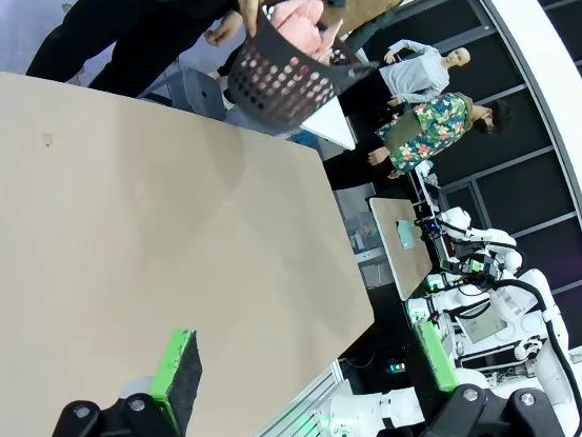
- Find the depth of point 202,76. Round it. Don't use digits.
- one hundred sixty-eight centimetres
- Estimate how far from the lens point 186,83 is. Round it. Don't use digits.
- one hundred fifty-five centimetres
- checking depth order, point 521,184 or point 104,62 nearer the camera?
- point 104,62
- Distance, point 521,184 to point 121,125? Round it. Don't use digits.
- four hundred ninety-one centimetres
